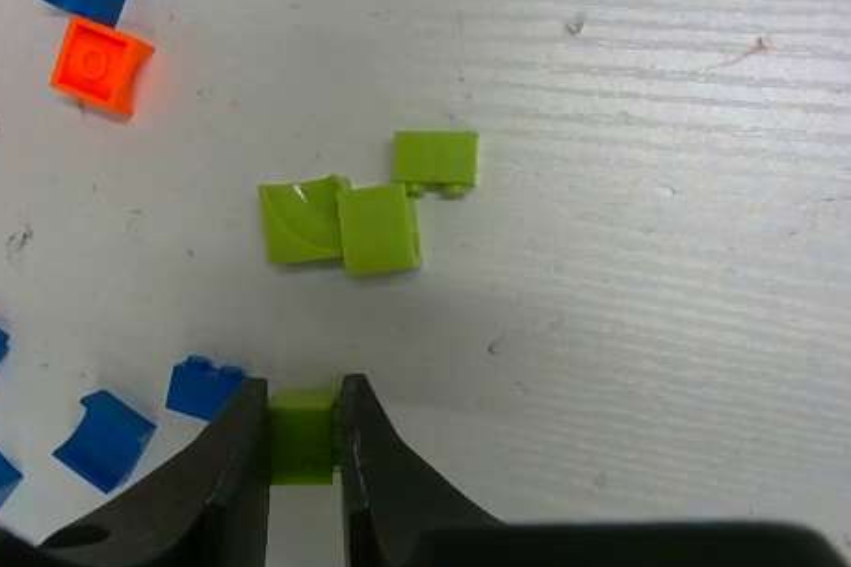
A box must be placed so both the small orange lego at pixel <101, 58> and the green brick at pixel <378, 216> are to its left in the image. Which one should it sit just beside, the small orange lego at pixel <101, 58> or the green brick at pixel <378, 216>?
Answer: the green brick
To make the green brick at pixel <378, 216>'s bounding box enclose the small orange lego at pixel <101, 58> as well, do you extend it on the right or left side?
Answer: left
